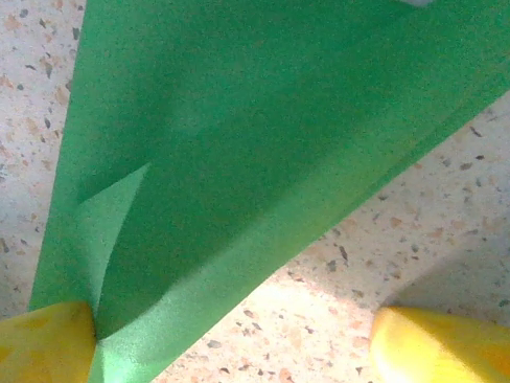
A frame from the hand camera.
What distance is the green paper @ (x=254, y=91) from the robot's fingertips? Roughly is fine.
The fingertips are 2 inches from the green paper @ (x=254, y=91).
